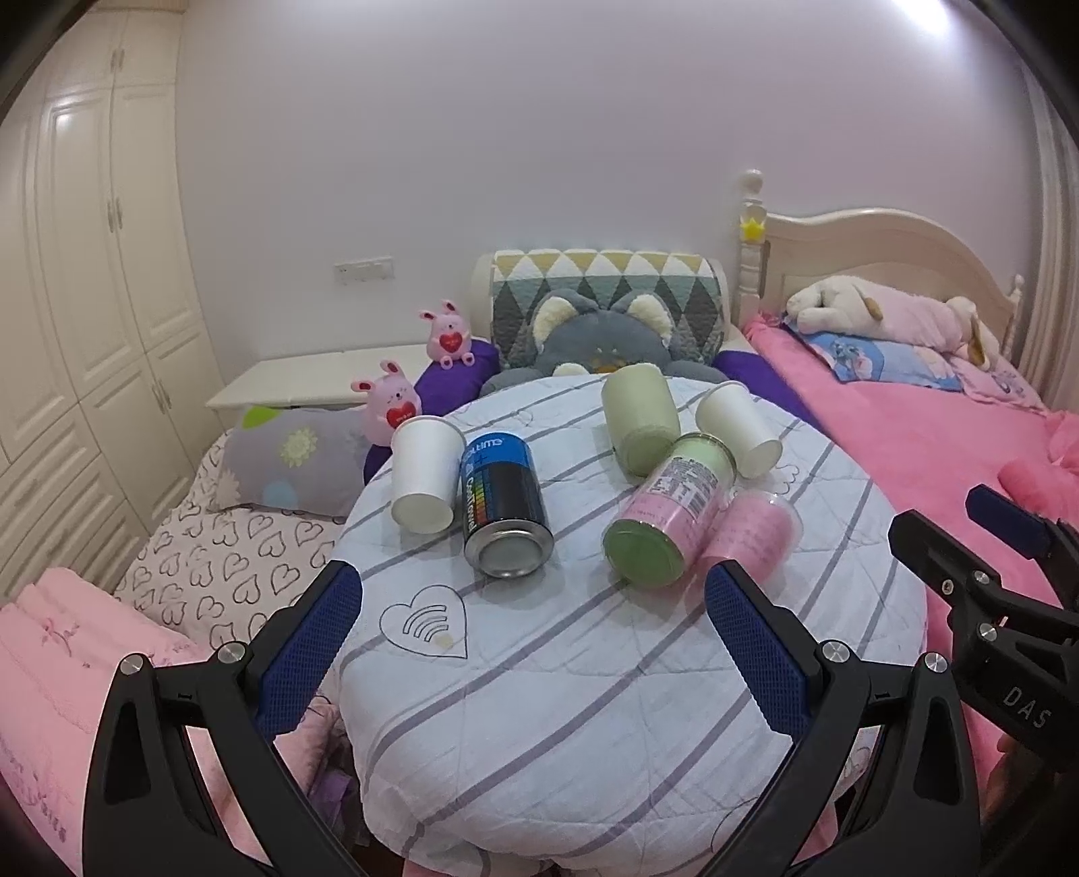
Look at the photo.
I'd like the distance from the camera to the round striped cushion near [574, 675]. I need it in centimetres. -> 23.2 centimetres
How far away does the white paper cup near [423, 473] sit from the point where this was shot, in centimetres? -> 33.0 centimetres
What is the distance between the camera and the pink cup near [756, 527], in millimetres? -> 255 millimetres
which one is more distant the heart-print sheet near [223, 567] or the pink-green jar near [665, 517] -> The heart-print sheet
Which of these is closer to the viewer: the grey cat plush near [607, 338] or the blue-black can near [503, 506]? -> The blue-black can
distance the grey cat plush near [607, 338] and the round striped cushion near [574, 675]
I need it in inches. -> 34.2 inches
